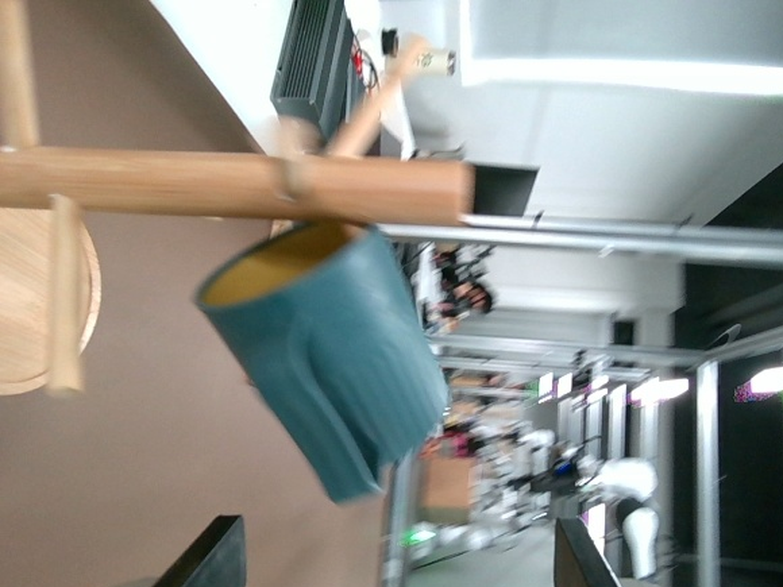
**For alignment with the dark teal cup located at (311,309), how should the TCP move sideways and vertically in the tool frame in cm?**
3.0 left, 6.8 up

**How far must I push the gripper forward so the fingertips line up with the dark teal cup located at (311,309) in cm? Just the number.**
1.1

